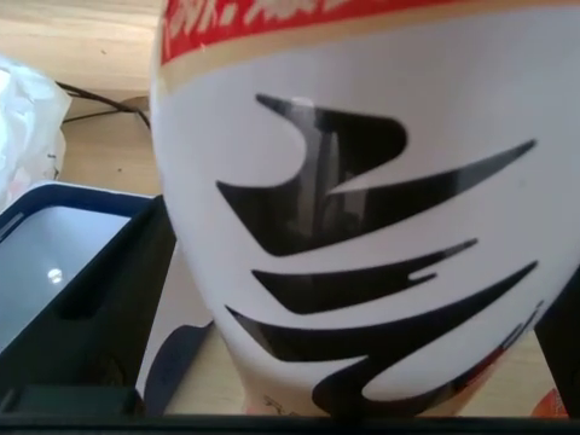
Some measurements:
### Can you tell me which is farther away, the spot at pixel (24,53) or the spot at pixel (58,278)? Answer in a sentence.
The spot at pixel (24,53) is more distant.

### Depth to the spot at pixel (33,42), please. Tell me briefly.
About 470 mm from the camera.

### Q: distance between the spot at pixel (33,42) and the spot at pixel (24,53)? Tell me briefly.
~21 mm

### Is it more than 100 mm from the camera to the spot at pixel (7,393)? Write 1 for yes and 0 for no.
0

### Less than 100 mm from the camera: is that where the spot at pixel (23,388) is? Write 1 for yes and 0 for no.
1

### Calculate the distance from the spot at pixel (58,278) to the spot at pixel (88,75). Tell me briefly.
Around 397 mm, point to point.

